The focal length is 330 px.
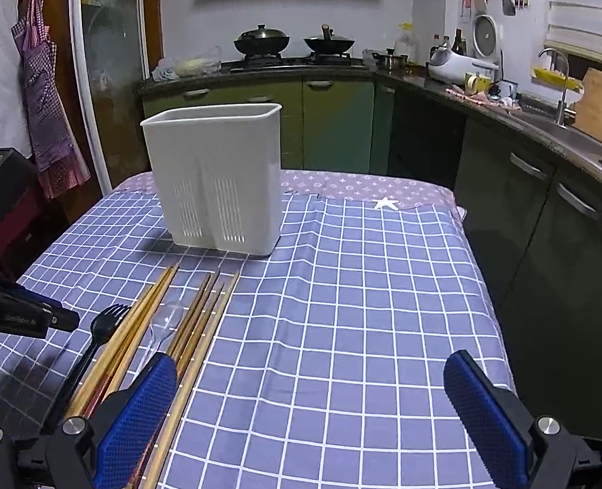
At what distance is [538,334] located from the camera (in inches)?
25.03

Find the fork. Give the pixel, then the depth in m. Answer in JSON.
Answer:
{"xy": [104, 320], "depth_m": 0.280}

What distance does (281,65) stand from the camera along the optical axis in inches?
65.39

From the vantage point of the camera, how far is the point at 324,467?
0.179 metres

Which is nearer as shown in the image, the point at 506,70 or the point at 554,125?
the point at 554,125

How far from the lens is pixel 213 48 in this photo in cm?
170.2

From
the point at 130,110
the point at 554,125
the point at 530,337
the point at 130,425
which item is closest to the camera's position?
the point at 130,425

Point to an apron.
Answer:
(42,91)

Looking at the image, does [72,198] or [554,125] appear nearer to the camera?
[554,125]

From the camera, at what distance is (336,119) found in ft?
5.685

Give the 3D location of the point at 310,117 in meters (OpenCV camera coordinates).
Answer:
(0.051, -0.698, 1.714)

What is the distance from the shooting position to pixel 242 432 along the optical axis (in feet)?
0.658

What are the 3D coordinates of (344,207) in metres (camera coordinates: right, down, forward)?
(0.060, -0.053, 0.457)

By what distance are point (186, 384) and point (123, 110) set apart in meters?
1.583

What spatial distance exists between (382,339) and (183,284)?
8.16 inches

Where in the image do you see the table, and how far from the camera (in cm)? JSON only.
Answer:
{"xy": [361, 341], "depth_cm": 26.7}

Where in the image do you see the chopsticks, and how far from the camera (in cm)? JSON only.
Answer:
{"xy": [203, 337], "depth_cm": 27.3}

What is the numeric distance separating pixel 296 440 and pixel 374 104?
1802mm

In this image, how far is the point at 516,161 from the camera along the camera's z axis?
673 millimetres

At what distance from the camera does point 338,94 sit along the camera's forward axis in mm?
1647

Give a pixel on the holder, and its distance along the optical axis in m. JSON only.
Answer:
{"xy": [215, 176], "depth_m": 0.318}

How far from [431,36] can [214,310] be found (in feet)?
7.048
